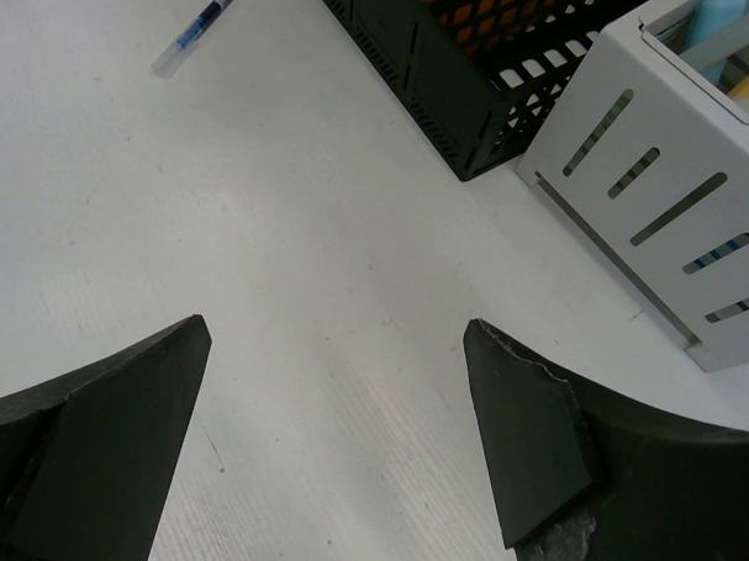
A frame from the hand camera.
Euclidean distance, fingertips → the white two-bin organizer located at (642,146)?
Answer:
8.5 inches from the fingertips.
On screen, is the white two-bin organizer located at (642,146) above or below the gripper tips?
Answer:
The white two-bin organizer located at (642,146) appears above the gripper tips in the photo.
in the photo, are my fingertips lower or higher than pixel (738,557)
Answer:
The fingertips are higher in the photo.
